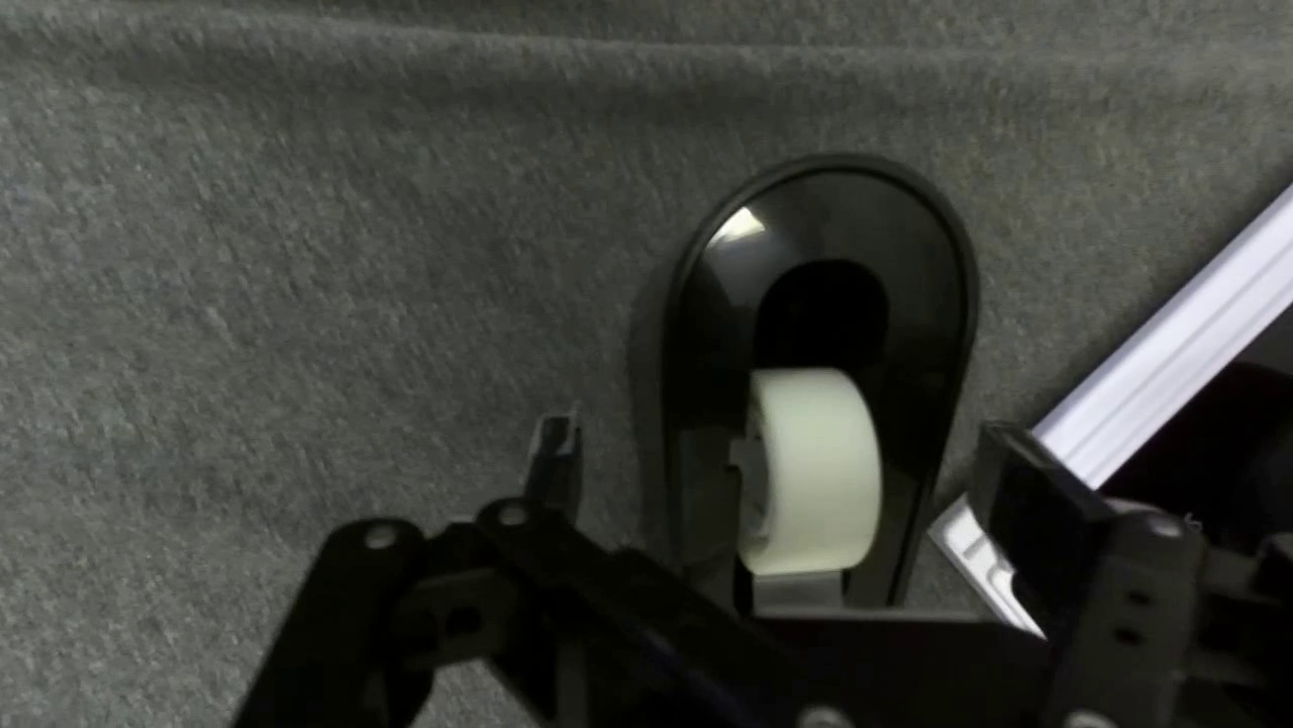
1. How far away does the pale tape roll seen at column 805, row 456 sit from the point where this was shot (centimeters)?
Close to 14.0cm.
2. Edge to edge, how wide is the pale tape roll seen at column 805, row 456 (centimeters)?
Somewhere near 2.6cm.
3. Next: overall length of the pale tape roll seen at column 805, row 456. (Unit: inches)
Roughly 1.6in at its longest.
